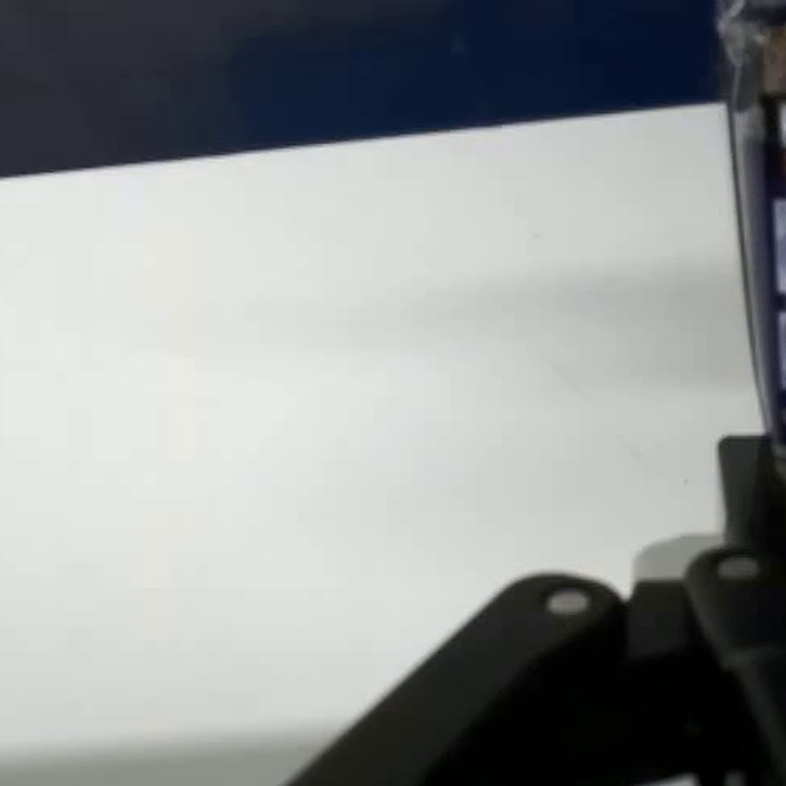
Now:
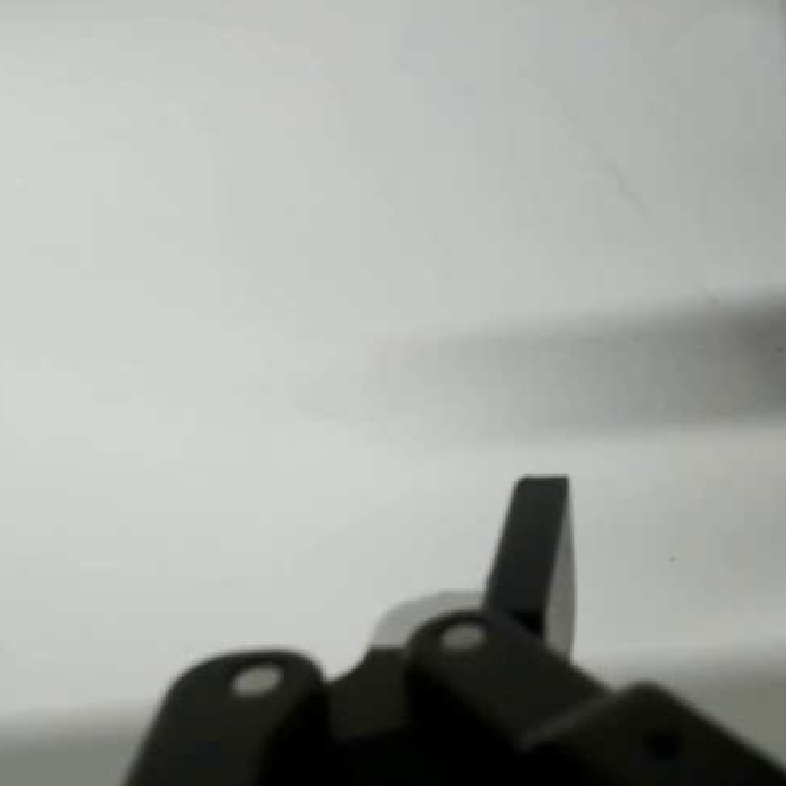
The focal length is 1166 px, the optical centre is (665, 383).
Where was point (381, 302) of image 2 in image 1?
[371, 449]
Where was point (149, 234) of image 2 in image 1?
[193, 403]
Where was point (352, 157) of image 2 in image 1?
[357, 357]
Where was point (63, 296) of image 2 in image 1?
[118, 442]
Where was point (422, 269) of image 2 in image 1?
[405, 428]
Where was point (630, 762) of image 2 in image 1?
on the gripper
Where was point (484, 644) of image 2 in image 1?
on the gripper
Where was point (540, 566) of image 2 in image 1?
on the gripper
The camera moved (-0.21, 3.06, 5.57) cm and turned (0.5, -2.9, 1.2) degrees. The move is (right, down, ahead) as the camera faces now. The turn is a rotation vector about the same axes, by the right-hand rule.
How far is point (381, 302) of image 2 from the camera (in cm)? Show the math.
In image 1: (371, 449)
Lens distortion: small
With the camera's turn undone = (371, 449) rotated by (-0.5, 2.9, -1.2) degrees = (434, 464)
Disparity in y = 464 − 302 = 162 px
Pixels from centre = 464 − 383 = 81 px
Depth = (focal length × move down − pixels from centre × move ahead) / disparity = (1166 × 3.06 − 81 × 5.57) / 162 = (3567.96 − 451.17) / 162 = 3116.79 / 162 = 19.2 cm
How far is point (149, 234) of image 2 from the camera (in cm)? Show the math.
In image 1: (193, 403)
Lens distortion: small
With the camera's turn undone = (193, 403) rotated by (-0.5, 2.9, -1.2) degrees = (261, 422)
Disparity in y = 422 − 234 = 188 px
Pixels from centre = 422 − 383 = 39 px
Depth = (focal length × move down − pixels from centre × move ahead) / disparity = (1166 × 3.06 − 39 × 5.57) / 188 = (3567.96 − 217.23) / 188 = 3350.73 / 188 = 17.8 cm
